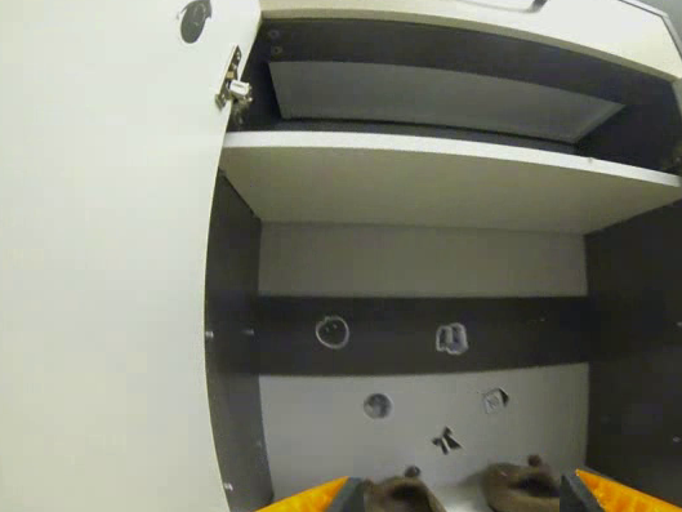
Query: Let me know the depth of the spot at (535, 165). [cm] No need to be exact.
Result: The spot at (535, 165) sits about 36 centimeters away.
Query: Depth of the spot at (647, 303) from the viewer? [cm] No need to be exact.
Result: Around 40 centimeters.
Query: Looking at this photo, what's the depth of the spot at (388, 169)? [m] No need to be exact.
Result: I'd estimate 0.40 meters.
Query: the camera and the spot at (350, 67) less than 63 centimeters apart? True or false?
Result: true
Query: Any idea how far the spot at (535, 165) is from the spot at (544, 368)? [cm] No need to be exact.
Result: Best guess: 35 centimeters.
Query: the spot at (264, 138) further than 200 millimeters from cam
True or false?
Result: true
